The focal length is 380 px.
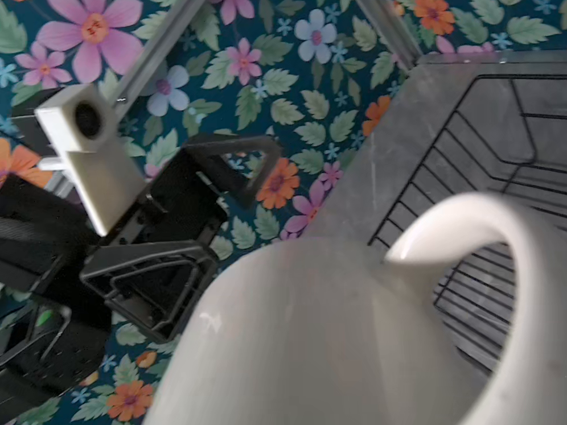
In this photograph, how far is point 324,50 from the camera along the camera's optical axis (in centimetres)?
75.1

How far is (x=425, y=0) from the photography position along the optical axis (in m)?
0.672

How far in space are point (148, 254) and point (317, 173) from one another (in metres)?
0.626

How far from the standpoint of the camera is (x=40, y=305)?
0.308m

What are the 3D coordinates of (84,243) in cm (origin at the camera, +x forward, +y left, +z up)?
(30.2, 15.1, -2.3)

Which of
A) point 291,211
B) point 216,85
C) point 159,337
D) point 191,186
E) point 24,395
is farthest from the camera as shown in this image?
point 291,211

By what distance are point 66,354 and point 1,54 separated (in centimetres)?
45.7

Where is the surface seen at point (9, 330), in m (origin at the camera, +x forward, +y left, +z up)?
(0.337, 0.233, -0.095)

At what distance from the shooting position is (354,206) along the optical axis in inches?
27.77

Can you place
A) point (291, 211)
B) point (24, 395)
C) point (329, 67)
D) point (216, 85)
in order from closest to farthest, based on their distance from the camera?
point (24, 395) → point (216, 85) → point (329, 67) → point (291, 211)

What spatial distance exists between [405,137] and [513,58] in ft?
0.650

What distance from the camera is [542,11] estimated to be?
0.525 metres

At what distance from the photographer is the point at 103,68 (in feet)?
2.032

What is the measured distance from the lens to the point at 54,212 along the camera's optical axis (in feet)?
0.984

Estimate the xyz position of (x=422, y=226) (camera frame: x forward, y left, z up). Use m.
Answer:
(0.079, -0.029, -0.003)

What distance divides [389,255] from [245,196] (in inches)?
8.85

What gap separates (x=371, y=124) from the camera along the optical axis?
840 millimetres

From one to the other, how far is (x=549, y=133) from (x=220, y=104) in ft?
1.691

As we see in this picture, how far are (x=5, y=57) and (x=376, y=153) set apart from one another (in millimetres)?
600

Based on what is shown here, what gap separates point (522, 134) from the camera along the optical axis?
0.520 m

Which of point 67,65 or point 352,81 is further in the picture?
point 352,81

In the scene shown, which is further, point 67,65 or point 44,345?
point 67,65

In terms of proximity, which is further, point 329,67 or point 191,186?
point 329,67
